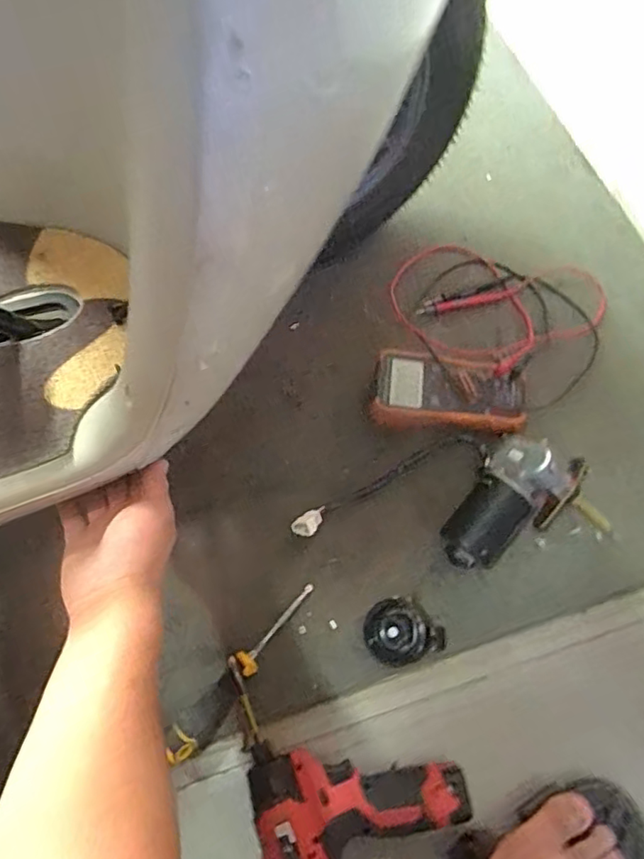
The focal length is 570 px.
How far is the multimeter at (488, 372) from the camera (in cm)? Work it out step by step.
Opposite edges: (382, 352), (597, 350)
Physical size ≈ 26.6 cm
Apparent size = √((597 − 382)² + (352 − 350)²) = 215 px
Distance from the camera = focal length × physical size / apparent size = 570 × 26.6 / 215 = 70.5 cm
